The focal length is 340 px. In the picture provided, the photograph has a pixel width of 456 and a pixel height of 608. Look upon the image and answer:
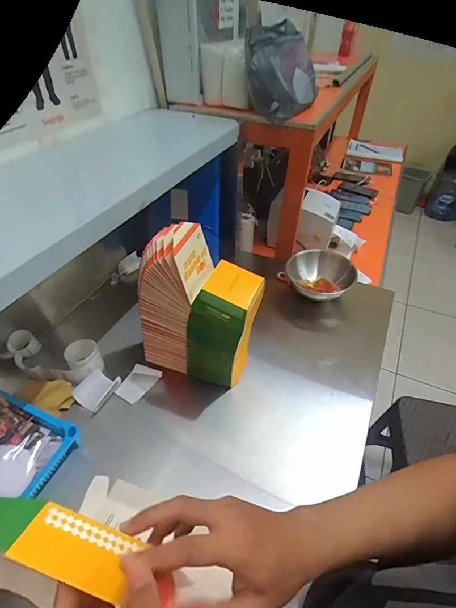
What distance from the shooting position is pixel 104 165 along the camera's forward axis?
893 millimetres

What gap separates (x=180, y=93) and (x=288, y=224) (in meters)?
0.48

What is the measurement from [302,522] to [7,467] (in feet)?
1.76

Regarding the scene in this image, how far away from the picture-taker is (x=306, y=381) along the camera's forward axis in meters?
0.79

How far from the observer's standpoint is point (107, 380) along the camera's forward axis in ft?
2.52

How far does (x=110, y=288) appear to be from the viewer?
1.09 metres

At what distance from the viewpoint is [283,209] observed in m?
1.05

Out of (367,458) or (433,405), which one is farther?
(367,458)

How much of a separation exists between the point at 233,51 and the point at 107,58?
11.83 inches

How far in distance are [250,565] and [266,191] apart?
128.1cm

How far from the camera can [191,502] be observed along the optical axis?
0.30m

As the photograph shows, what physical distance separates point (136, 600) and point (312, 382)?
61.9cm

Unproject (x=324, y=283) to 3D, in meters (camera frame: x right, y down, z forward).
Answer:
(0.285, -0.061, 1.017)

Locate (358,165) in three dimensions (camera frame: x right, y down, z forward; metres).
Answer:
(0.659, -0.699, 1.736)

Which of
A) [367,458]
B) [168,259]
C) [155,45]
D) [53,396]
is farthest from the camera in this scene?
[367,458]

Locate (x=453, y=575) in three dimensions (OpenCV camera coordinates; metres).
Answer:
(0.157, 0.188, 0.238)

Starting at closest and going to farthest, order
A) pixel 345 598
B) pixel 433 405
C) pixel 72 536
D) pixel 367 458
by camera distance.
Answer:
1. pixel 72 536
2. pixel 345 598
3. pixel 433 405
4. pixel 367 458

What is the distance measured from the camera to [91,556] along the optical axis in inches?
9.60

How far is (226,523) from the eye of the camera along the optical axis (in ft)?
0.94

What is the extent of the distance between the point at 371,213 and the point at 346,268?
55.2 centimetres

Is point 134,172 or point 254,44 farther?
point 134,172

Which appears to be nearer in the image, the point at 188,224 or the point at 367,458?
the point at 188,224

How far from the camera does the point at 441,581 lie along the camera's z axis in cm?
24.5
